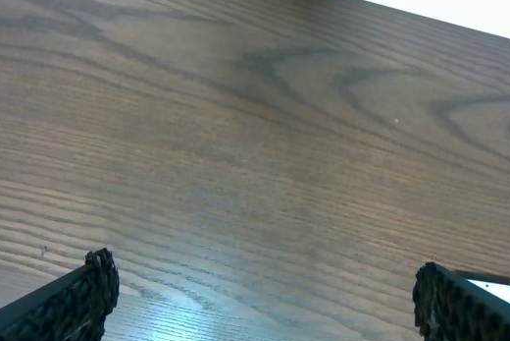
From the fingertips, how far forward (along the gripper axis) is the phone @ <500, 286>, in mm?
168 mm
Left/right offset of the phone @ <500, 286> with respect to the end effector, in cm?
right 24.2 cm
